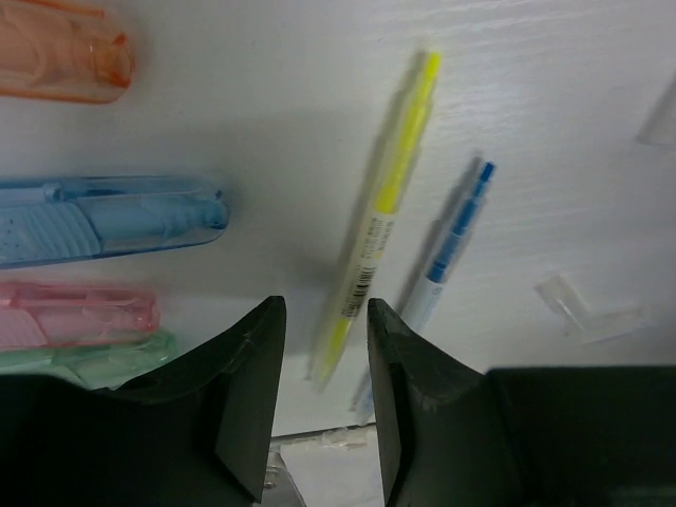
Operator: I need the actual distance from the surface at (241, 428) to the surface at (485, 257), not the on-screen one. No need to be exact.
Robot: 10 centimetres
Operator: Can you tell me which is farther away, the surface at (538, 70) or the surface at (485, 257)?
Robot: the surface at (485, 257)
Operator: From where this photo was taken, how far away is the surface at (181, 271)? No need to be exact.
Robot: 14 centimetres
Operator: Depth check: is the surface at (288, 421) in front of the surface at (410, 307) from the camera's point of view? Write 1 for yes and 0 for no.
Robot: 0
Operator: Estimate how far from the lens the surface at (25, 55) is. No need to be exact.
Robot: 9 centimetres
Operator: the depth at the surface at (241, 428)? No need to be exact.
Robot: 9 centimetres
